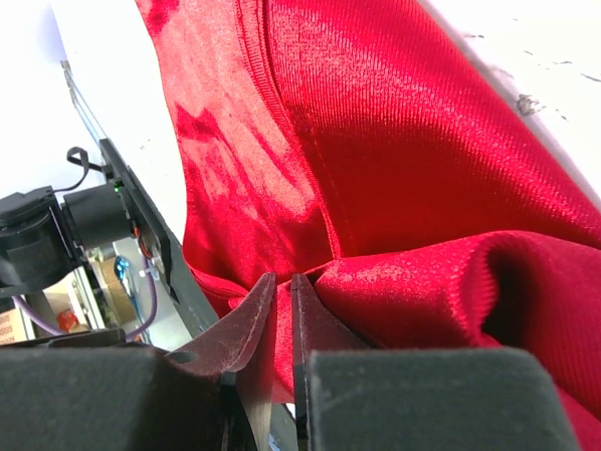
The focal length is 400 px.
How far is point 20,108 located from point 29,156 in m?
0.079

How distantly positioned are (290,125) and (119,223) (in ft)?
1.134

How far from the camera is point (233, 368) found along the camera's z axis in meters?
0.068

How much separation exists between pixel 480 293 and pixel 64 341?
0.683ft

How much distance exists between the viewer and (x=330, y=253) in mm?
140

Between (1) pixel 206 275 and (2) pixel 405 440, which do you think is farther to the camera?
(1) pixel 206 275

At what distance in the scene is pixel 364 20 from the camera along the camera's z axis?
0.303ft

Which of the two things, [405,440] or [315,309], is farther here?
[315,309]

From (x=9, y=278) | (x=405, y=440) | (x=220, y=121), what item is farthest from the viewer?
(x=9, y=278)

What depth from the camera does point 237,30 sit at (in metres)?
0.133

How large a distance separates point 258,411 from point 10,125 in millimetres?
663

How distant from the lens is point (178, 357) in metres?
0.072

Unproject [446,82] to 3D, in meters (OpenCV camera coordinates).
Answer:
(0.030, -0.030, 0.082)

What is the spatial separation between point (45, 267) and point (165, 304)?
0.528 feet

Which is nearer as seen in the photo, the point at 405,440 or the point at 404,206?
the point at 405,440

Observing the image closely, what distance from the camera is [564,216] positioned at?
72mm

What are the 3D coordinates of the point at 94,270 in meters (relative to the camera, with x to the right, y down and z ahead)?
(-1.379, 0.304, 2.627)

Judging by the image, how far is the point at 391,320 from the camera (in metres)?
0.097

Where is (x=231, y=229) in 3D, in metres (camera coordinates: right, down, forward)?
(-0.035, 0.002, 0.202)

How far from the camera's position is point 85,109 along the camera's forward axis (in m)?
0.528

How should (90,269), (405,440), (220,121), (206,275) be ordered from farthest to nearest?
(90,269) > (206,275) > (220,121) > (405,440)

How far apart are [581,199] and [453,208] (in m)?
0.027

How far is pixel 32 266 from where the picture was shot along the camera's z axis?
360 mm
